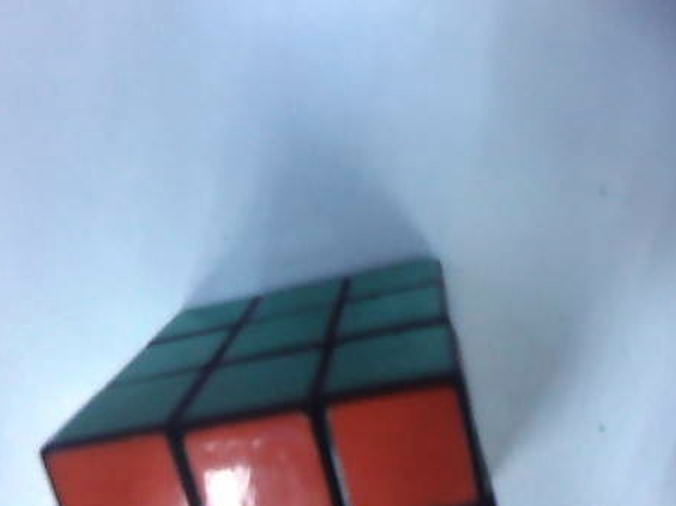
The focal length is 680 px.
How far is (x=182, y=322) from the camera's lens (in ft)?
0.46

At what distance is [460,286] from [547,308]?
0.064 ft

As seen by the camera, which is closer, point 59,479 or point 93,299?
point 59,479

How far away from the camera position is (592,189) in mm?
138

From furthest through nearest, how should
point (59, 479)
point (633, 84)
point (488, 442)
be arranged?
1. point (488, 442)
2. point (633, 84)
3. point (59, 479)

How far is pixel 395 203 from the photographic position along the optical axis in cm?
14.1

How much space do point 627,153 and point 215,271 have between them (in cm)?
8.8

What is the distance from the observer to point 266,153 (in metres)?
0.14

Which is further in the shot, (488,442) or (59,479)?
(488,442)

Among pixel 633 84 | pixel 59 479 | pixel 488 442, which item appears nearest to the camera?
pixel 59 479

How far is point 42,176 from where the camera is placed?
0.474 ft

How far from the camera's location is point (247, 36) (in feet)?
0.44

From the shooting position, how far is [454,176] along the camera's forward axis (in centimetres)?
13.9

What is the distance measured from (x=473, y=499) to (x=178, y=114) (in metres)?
0.09

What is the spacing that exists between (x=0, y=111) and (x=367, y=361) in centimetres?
9.5

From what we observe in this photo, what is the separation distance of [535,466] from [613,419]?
0.02 meters

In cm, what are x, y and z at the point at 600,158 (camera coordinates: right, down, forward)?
(5.3, -1.9, 13.6)

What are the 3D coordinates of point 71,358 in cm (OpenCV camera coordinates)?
(-5.8, 2.3, 15.4)

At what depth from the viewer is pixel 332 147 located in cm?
13.9

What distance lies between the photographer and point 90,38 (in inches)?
5.40

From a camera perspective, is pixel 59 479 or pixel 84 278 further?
pixel 84 278

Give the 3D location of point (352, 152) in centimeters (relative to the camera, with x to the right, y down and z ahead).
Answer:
(0.3, -2.0, 13.9)
